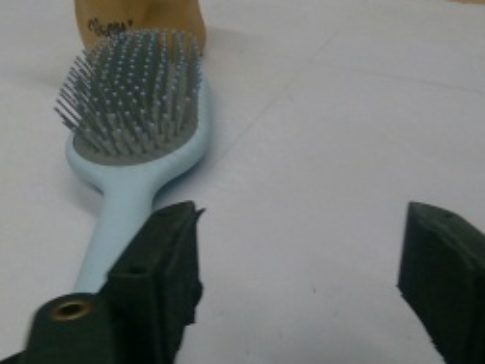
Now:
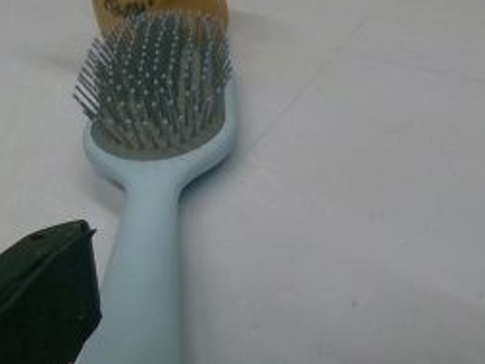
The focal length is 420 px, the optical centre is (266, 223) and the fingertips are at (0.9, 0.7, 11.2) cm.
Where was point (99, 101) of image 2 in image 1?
[79, 113]
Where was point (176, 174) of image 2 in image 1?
[149, 177]
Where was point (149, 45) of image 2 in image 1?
[124, 60]
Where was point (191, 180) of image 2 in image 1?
[165, 183]
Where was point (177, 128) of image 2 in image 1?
[151, 135]
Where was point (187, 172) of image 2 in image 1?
[160, 175]
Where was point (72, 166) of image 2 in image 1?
[55, 174]
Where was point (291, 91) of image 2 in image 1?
[263, 100]
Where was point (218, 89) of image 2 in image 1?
[188, 99]
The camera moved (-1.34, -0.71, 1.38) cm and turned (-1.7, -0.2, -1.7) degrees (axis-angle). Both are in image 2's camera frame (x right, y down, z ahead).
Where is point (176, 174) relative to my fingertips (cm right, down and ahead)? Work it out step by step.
Same point in image 1: (149, 177)
Lens distortion: small
With the camera's turn undone = (149, 177) rotated by (1.7, 0.2, 1.7) degrees = (152, 161)
Shift in x = 152 - 176 = -24 px
Pixels from centre = 152 - 266 = -114 px
Depth = (focal length × move right - pixels from centre × move ahead) / shift = (420 × (-1.34) - (-114) × 1.38) / (-24) = (-562.8 - (-157.32)) / (-24) = -405.48 / (-24) = 16.9 cm
Right of the camera = (x - centre x) × depth / focal length = (176 - 266) × 16.9 / 420 = -3.6 cm
Down from the camera = (y - centre y) × depth / focal length = (174 - 223) × 16.9 / 420 = -2.0 cm
From the fingertips = (right, down, depth) - fingertips = (-3.6, -2.0, 16.9) - (0.9, 0.7, 11.2) = (-4.5, -2.7, 5.7) cm
Would the fingertips close on that exact spot? no
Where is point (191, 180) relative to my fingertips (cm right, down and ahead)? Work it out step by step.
Same point in image 1: (165, 183)
Lens distortion: small
With the camera's turn undone = (165, 183) rotated by (1.7, 0.2, 1.7) degrees = (168, 167)
Shift in x = 168 - 191 = -23 px
Pixels from centre = 168 - 266 = -98 px
Depth = (focal length × move right - pixels from centre × move ahead) / shift = (420 × (-1.34) - (-98) × 1.38) / (-23) = (-562.8 - (-135.24)) / (-23) = -427.56 / (-23) = 18.6 cm
Right of the camera = (x - centre x) × depth / focal length = (191 - 266) × 18.6 / 420 = -3.3 cm
Down from the camera = (y - centre y) × depth / focal length = (180 - 223) × 18.6 / 420 = -1.9 cm
From the fingertips = (right, down, depth) - fingertips = (-3.3, -1.9, 18.6) - (0.9, 0.7, 11.2) = (-4.2, -2.6, 7.4) cm
Would the fingertips close on that exact spot? no
